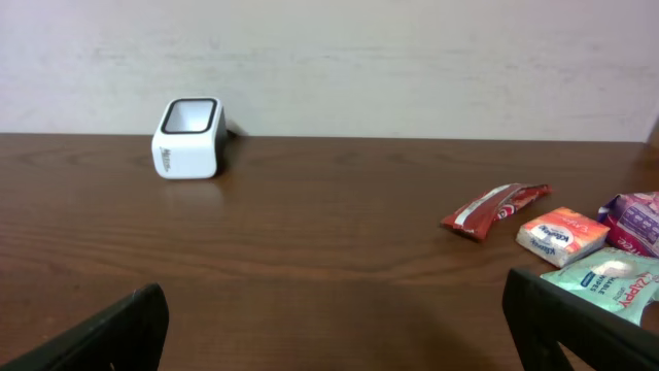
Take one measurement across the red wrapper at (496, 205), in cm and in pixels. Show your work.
Real size: about 3.4 cm
Opposite edges: (488, 192), (504, 217)
Size in pixels = sqrt((504 - 488)^2 + (217 - 192)^2) = 30 px
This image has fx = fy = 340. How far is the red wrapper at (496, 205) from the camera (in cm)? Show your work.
Depth = focal length * real size / size in pixels = 340 * 3.4 / 30 = 38.5 cm
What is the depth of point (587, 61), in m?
0.524
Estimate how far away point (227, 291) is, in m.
0.312
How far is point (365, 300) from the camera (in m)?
0.303
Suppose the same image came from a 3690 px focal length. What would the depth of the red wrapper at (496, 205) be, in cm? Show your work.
Depth = focal length * real size / size in pixels = 3690 * 3.4 / 30 = 418.2 cm
